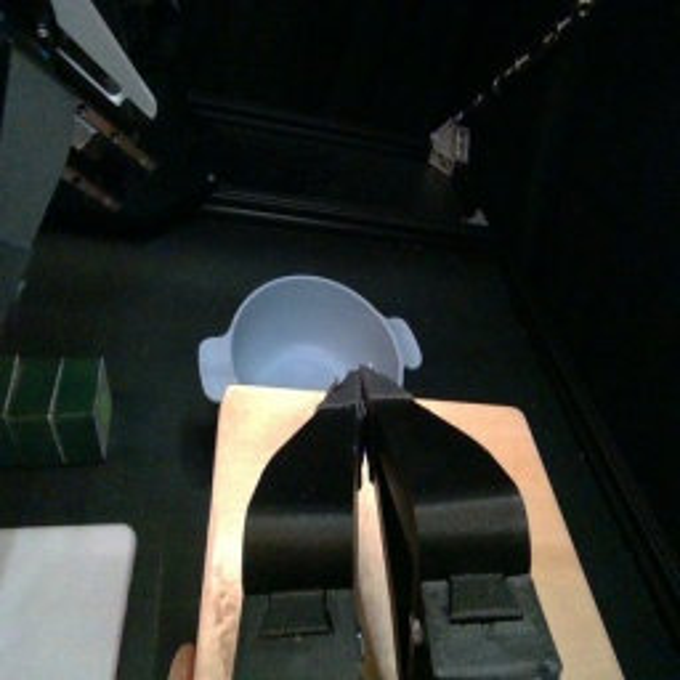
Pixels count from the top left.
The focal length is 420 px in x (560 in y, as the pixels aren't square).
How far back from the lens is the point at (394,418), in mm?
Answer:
approximately 103 mm
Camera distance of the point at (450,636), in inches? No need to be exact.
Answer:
approximately 3 in
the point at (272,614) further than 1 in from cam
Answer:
yes
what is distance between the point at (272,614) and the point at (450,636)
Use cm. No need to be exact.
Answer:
approximately 3 cm
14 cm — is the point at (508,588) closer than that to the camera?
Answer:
yes
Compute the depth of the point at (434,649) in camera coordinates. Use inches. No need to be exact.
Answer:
approximately 3 in
